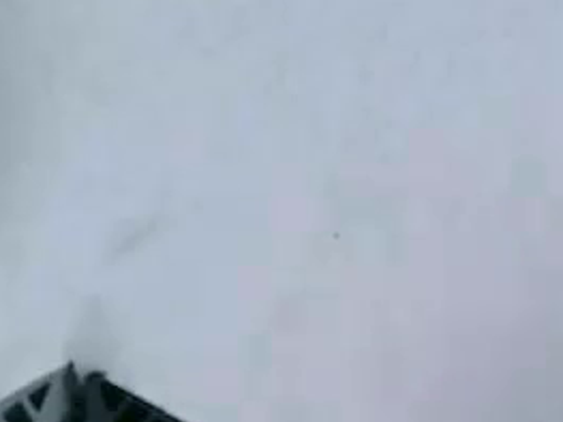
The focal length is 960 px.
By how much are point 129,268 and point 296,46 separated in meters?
0.043

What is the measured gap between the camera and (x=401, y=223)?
0.159 m

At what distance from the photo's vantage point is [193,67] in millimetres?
147

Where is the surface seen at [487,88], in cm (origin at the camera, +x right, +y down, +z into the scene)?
(3.1, -1.9, 15.7)

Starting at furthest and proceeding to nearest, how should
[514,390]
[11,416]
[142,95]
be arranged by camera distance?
1. [514,390]
2. [142,95]
3. [11,416]

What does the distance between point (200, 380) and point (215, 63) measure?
0.051 metres

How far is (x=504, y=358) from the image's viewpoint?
0.168m

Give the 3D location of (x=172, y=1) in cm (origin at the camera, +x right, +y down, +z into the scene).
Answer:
(-1.6, -3.1, 14.4)

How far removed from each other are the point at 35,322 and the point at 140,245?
21 mm

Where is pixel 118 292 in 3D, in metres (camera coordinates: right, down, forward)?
(-0.026, 0.013, 0.152)

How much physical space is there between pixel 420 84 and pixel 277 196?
2.8 cm

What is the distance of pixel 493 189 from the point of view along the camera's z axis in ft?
0.527

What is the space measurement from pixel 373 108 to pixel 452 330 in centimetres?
4.0

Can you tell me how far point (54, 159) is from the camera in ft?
0.477

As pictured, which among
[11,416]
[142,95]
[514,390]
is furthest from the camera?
[514,390]

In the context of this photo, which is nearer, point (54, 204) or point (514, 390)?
point (54, 204)

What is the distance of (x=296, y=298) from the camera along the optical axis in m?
0.158

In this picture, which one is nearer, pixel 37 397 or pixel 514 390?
pixel 37 397

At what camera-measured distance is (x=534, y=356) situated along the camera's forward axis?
16.9cm

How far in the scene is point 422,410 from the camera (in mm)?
167

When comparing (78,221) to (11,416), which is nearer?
(11,416)

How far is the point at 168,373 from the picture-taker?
0.157m

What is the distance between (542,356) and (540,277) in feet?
0.046
